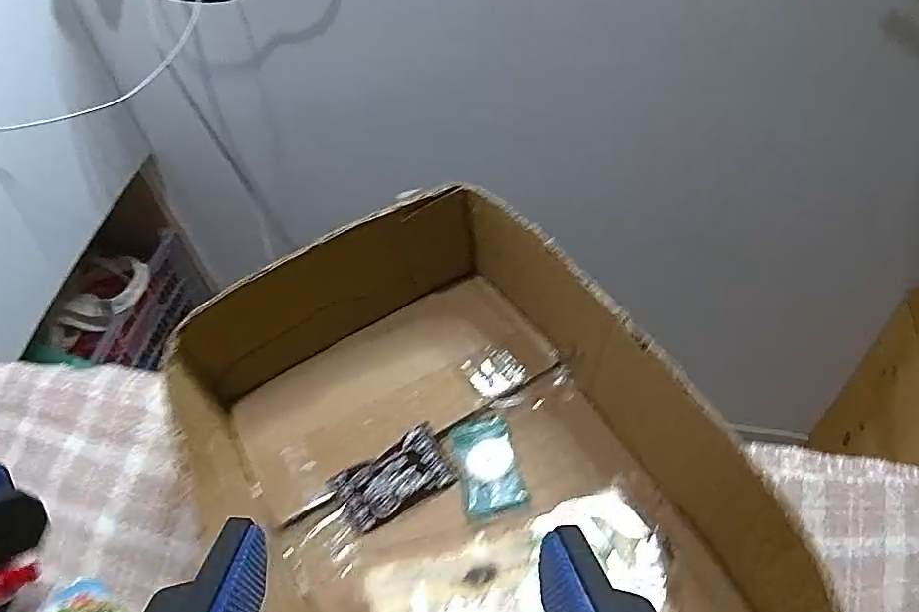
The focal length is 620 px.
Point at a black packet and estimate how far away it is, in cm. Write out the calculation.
Position in the image: (394, 484)
Opposite edges: (340, 512), (442, 449)
Span in the image = √((442 − 340)² + (512 − 449)²) = 120 px
Physical span ≈ 5.3 cm
Distance from the camera = focal length × physical span ÷ span in the image = 620 × 5.3 ÷ 120 = 27.4 cm
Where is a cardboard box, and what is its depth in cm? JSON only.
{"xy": [693, 409], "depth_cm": 20.3}
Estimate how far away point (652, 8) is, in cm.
41.2
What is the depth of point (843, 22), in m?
0.346
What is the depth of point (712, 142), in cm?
50.2
